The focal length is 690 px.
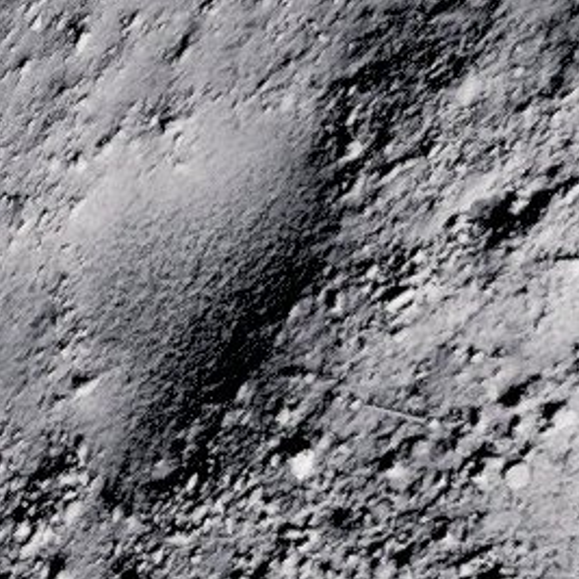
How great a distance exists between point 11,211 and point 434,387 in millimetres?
1670

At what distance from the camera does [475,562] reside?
1.28m

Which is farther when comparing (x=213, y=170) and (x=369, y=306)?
(x=213, y=170)

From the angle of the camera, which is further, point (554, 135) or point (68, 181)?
point (68, 181)

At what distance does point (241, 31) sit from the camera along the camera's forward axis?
2.03 metres

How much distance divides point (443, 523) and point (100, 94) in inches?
68.6

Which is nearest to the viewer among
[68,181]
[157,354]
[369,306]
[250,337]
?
[369,306]

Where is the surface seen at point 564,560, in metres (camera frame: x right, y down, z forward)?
(0.42, 0.42, 1.22)

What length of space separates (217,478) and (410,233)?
686 mm

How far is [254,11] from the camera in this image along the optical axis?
6.66ft

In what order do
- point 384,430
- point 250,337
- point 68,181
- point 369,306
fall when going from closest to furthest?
1. point 384,430
2. point 369,306
3. point 250,337
4. point 68,181

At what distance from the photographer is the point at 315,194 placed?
1696mm

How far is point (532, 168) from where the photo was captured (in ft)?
4.74

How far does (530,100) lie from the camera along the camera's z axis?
149 cm

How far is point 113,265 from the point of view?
1.99 meters

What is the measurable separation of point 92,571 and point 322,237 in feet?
3.21

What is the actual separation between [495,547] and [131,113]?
1.60 m

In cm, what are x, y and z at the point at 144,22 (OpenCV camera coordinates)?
(-52, -94, 232)

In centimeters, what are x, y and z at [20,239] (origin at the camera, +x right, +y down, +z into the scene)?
(-94, -17, 229)

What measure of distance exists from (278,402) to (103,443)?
54cm

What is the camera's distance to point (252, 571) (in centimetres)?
147

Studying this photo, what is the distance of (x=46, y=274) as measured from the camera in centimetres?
215

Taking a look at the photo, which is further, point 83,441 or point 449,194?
point 83,441
